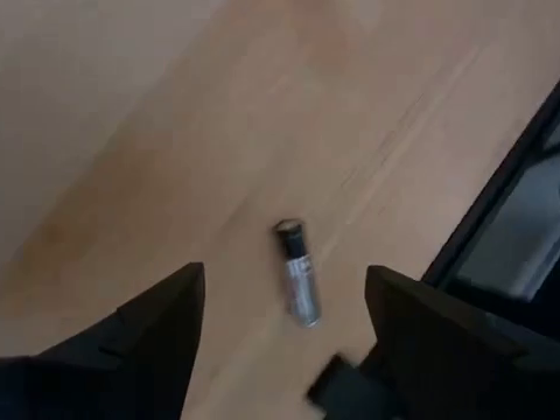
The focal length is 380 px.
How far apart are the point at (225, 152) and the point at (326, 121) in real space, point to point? In the real scene, the point at (225, 152) and the point at (326, 121) are separated by 0.041 m, point to point.
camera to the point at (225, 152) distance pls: From the look of it, the point at (225, 152) is 0.126 m from the camera.
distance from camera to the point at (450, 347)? The depth of the point at (450, 347) is 0.071 m.
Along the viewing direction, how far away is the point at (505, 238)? Relative to the camera, the point at (505, 238) sits at a depth of 0.209 m.
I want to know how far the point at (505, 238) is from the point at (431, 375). The distance of the point at (505, 238) from the point at (431, 375) is about 0.160 m.
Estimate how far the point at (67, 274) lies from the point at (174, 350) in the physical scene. The Euclidean distance from the point at (174, 350) to the point at (67, 274) measures 0.055 m.
